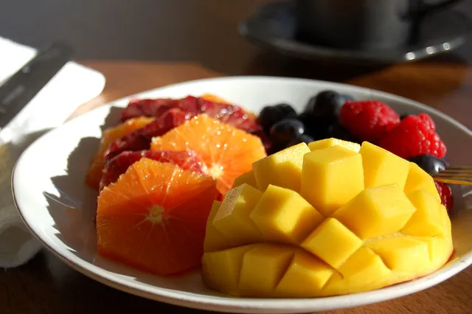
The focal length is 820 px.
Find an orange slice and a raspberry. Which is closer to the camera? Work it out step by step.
Orange slice: at (155, 217), depth ≈ 32.4 cm
Raspberry: at (414, 138), depth ≈ 37.3 cm
Compare the depths: 32.4 < 37.3
Closer: orange slice
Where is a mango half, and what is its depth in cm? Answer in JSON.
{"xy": [326, 225], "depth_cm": 28.4}
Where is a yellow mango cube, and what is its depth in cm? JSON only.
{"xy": [377, 211], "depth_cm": 28.3}
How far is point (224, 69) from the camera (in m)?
0.554
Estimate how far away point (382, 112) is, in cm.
39.1
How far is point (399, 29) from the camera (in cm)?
52.3
